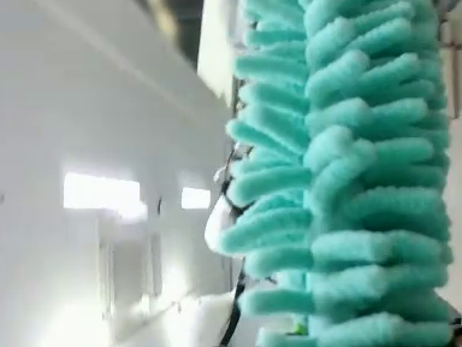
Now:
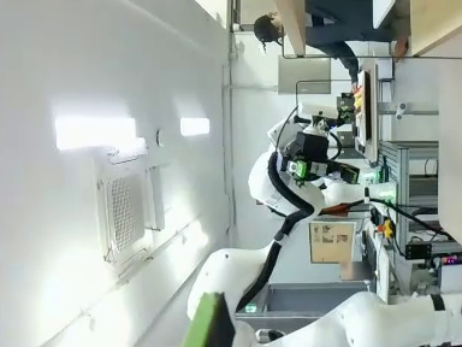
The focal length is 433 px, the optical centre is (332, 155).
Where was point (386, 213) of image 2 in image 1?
hidden
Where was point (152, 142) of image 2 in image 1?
[153, 211]
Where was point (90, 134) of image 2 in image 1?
[96, 196]
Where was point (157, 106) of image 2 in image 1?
[160, 177]
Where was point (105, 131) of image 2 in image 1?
[110, 195]
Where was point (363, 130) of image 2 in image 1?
hidden
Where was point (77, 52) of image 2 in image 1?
[88, 117]
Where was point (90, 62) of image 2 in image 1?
[100, 128]
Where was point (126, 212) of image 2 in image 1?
[126, 275]
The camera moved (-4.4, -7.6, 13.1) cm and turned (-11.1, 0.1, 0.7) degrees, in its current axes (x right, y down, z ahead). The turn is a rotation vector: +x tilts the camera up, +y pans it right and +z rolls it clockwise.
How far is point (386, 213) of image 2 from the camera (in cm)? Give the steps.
Match in image 1: hidden, so can't triangulate
Estimated depth ≈ 239.0 cm
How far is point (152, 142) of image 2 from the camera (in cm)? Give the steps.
Match in image 1: (153, 211)
Lens distortion: too large to triangulate
Estimated depth ≈ 337.2 cm
